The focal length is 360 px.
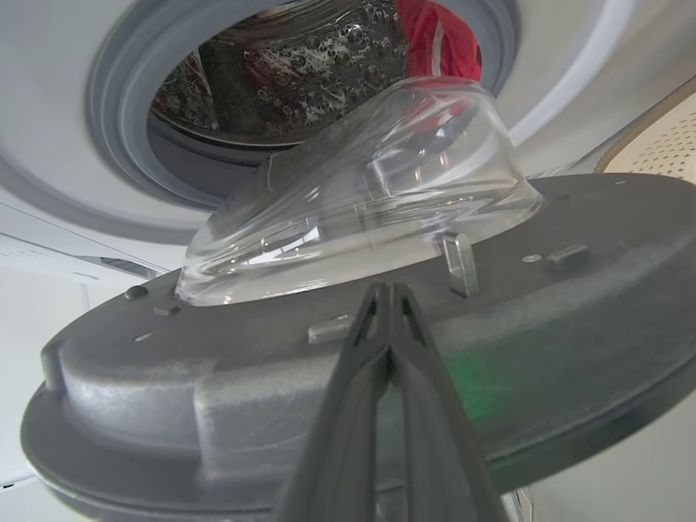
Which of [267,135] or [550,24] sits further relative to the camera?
[267,135]

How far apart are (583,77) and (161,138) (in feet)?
1.166

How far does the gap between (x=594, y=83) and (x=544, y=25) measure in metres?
0.087

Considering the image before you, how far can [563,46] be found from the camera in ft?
0.874

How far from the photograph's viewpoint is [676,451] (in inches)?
17.71

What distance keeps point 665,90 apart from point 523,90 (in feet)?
0.457

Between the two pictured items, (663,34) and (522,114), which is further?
(522,114)

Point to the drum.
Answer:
(275, 80)

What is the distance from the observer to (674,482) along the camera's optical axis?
45.7 cm

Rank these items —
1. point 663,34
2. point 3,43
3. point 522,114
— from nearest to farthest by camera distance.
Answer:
point 3,43 → point 663,34 → point 522,114

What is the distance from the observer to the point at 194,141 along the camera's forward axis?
0.359 m

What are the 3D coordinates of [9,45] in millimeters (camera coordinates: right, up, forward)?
(-168, 107, 189)

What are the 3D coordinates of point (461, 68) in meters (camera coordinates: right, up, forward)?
(0.097, 0.164, 0.312)

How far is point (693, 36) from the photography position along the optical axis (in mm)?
247

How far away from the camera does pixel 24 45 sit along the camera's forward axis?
18.8 centimetres

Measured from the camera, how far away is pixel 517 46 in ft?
0.865

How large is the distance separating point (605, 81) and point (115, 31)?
13.48 inches

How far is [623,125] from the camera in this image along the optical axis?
14.77 inches
